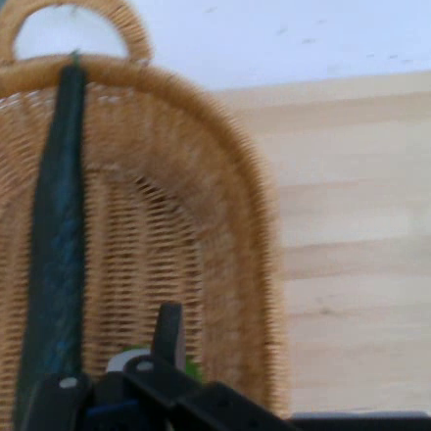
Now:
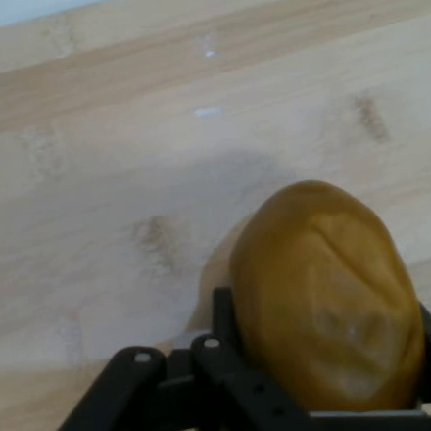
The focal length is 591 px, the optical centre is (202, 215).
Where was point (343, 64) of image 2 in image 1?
out of view
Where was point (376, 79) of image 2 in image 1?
out of view
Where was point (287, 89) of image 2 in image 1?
out of view
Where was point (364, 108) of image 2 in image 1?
out of view
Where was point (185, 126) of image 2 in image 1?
out of view
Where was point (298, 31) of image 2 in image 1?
out of view
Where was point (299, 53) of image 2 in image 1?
out of view
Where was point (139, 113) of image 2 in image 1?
out of view
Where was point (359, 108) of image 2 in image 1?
out of view
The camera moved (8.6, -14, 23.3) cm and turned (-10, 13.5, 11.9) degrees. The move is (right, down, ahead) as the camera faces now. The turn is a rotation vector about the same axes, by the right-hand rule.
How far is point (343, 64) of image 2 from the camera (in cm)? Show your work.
In image 1: out of view, so can't triangulate
Depth ≈ 24.7 cm
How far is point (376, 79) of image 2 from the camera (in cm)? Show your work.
In image 1: out of view, so can't triangulate
Depth ≈ 24.7 cm
